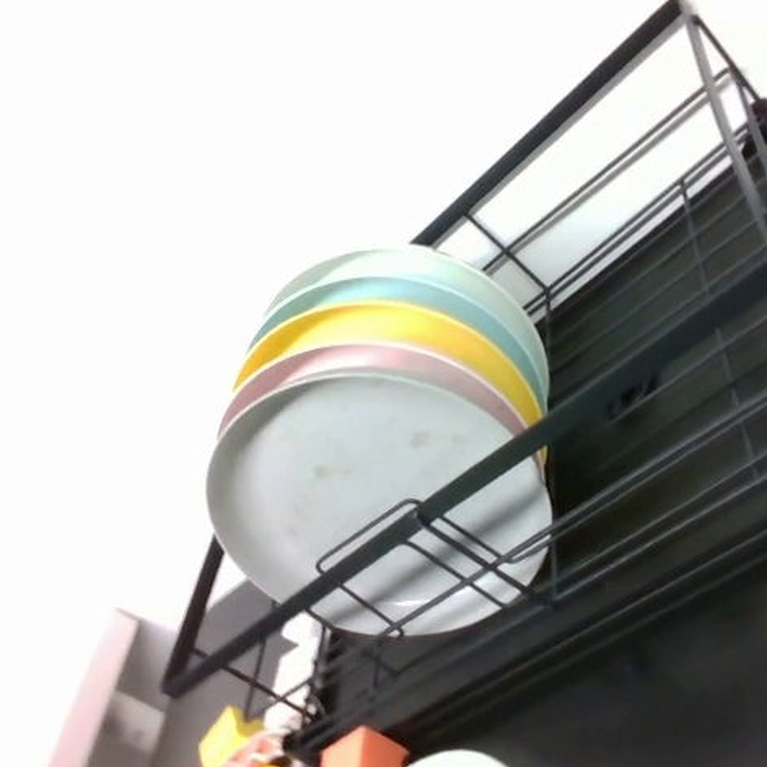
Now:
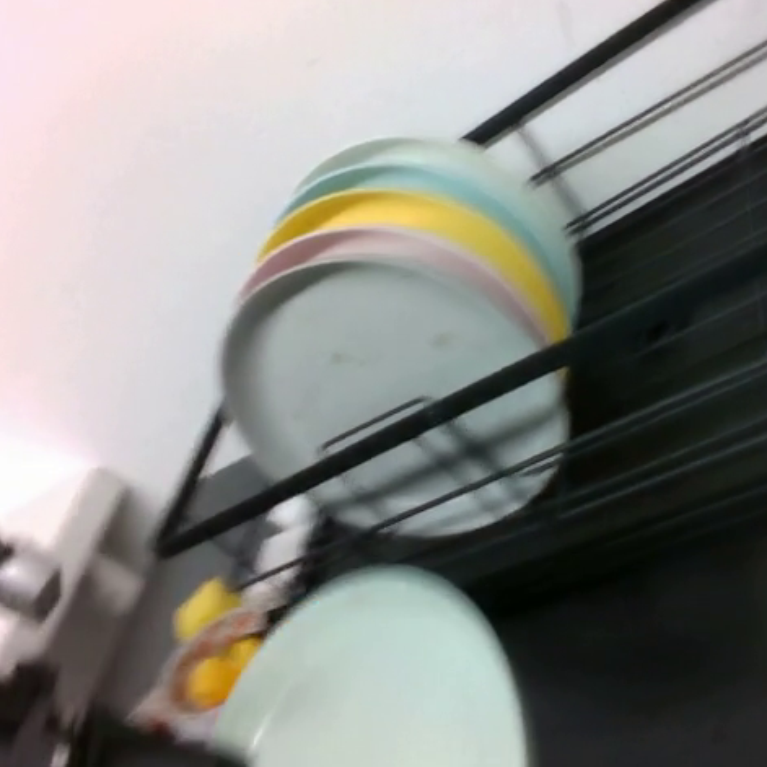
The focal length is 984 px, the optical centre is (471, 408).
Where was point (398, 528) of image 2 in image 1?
[407, 629]
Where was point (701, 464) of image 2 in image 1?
[690, 523]
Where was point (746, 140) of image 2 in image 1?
[688, 194]
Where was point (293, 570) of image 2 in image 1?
[310, 687]
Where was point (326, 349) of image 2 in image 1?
[309, 465]
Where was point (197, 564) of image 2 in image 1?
[213, 695]
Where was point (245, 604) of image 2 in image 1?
[268, 727]
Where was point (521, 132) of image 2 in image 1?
[474, 221]
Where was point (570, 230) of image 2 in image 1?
[534, 306]
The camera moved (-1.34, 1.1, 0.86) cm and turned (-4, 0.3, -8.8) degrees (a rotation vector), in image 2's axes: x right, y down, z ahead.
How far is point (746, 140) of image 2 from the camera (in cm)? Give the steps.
In image 1: (688, 194)
Lens distortion: small
With the camera's turn undone = (688, 194) rotated by (4, -0.3, 8.8) degrees = (722, 158)
Disparity in x = 722 − 746 = -24 px
Pixels from centre = 722 − 471 = 251 px
Depth = (focal length × move right − pixels from centre × move ahead) / disparity = (984 × (-1.34) − 251 × 0.86) / (-24) = (-1318.56 − 215.86) / (-24) = -1534.42 / (-24) = 63.9 cm
